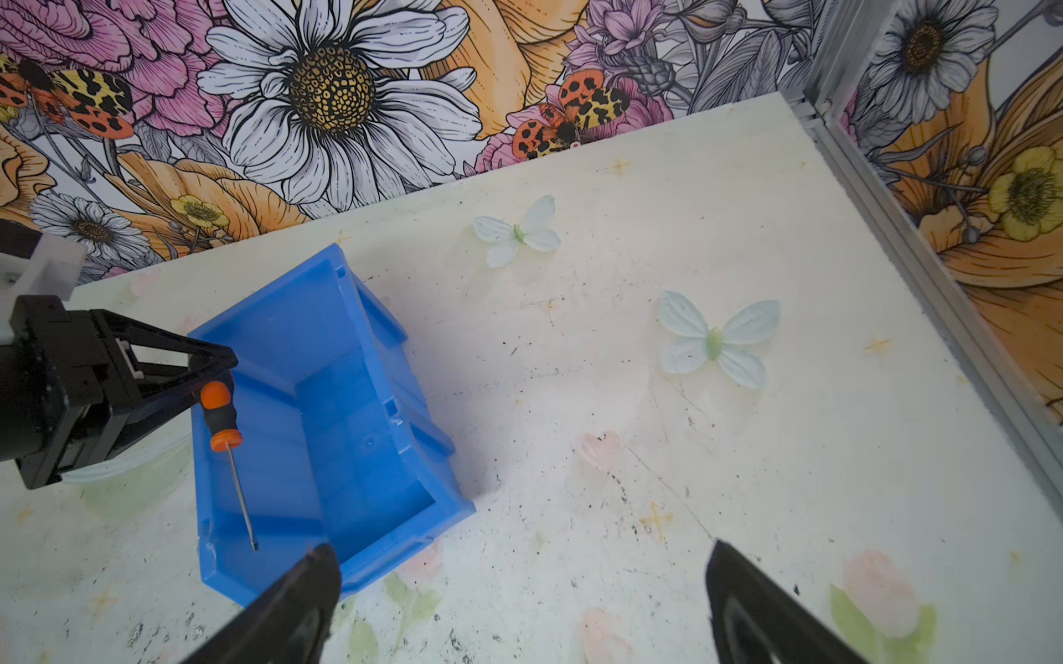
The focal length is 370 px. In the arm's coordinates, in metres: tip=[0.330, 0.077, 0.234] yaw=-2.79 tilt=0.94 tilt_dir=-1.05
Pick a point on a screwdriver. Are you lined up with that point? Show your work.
Screwdriver: pixel (216, 395)
Where the gripper would land, going straight down: (584, 548)
Offset right in the image ≈ -0.245 m
Offset up in the image ≈ 0.095 m
Image right, in the arm's axes = (cos(yaw), sin(yaw)) = (cos(-2.79), sin(-2.79)) = (-0.939, -0.344)
Image up, in the arm's axes = (-sin(yaw), cos(yaw)) = (0.344, -0.939)
Move = offset right × image right + offset up × image up = -0.245 × (-0.939, -0.344) + 0.095 × (0.344, -0.939) = (0.263, -0.005) m
Goal = tip + move = (0.330, 0.077) + (0.263, -0.005) = (0.593, 0.072) m
Distance to move = √(0.263² + (-0.005)²) = 0.263 m
Lined up (within 0.02 m)? 0.263 ≥ 0.02, so no
